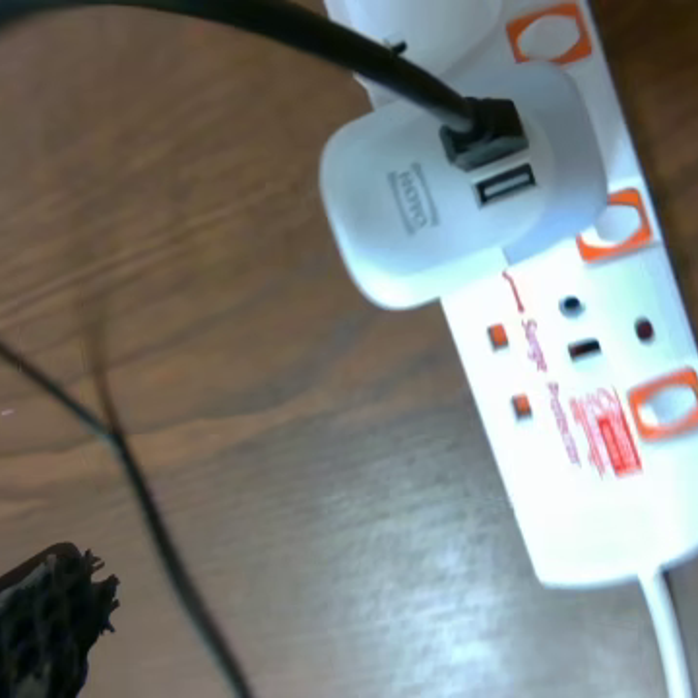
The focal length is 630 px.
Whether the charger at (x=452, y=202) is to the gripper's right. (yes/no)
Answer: Yes.
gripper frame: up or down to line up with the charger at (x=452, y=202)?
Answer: Up.
